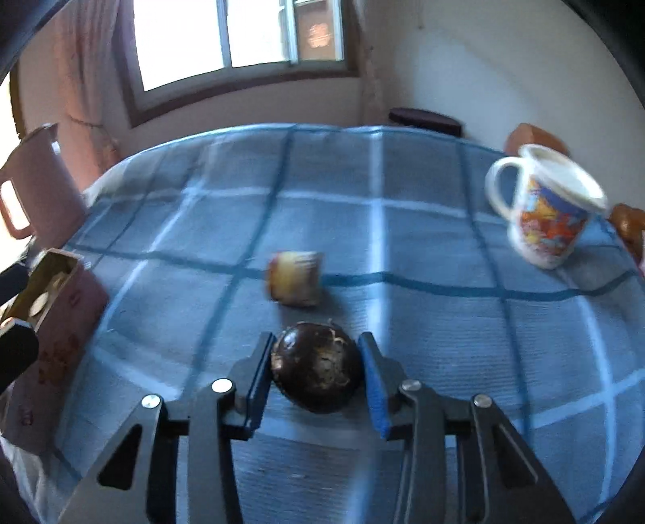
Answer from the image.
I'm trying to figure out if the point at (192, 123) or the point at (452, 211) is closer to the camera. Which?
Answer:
the point at (452, 211)
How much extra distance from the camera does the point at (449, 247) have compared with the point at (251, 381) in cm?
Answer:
10.8 centimetres
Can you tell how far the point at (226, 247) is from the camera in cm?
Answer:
20.3 centimetres
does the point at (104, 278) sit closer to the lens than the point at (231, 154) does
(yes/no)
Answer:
yes
